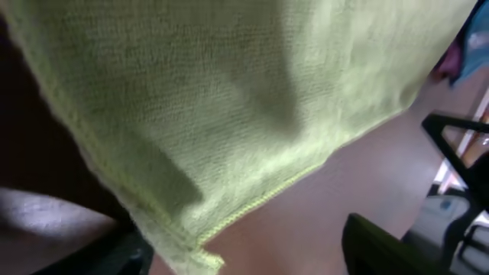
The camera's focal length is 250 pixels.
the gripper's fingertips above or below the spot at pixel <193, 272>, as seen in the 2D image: above
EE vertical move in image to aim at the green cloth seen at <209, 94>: up
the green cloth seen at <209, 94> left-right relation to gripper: left
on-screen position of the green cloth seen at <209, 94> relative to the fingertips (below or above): above
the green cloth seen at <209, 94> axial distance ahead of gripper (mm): 19
